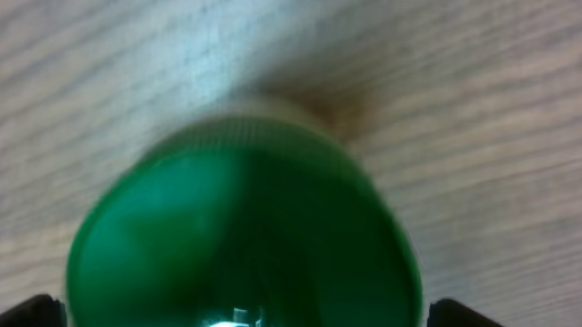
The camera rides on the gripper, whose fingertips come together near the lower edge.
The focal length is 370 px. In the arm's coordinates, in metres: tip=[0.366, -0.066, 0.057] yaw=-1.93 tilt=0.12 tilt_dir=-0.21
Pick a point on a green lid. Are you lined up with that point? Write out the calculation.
Green lid: at (242, 277)
Going straight down, the gripper lands at: (256, 219)
Error right in the picture ≈ -0.001 m
Error up in the picture ≈ 0.025 m (measured parallel to the ground, though from here the point appears below the landing spot)
Picture right, in the arm's axes = (cos(yaw), sin(yaw)) = (cos(-1.93), sin(-1.93)) = (-0.352, -0.936)
Picture up, in the arm's axes = (-sin(yaw), cos(yaw)) = (0.936, -0.352)
Move = error right · picture right + error up · picture up = -0.001 · (-0.352, -0.936) + 0.025 · (0.936, -0.352) = (0.024, -0.008) m
New position = tip + move = (0.366, -0.066) + (0.024, -0.008) = (0.390, -0.074) m
Length of the move = √(0.024² + (-0.008)²) = 0.025 m
Lined up (within 0.02 m)? 0.025 ≥ 0.02, so no
